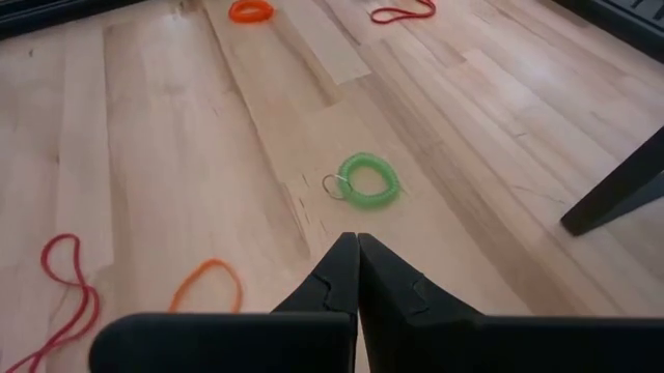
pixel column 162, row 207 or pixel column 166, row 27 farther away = pixel column 166, row 27
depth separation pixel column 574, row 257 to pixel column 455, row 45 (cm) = 14
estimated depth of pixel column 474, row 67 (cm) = 34
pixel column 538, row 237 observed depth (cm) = 24
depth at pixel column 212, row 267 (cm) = 24
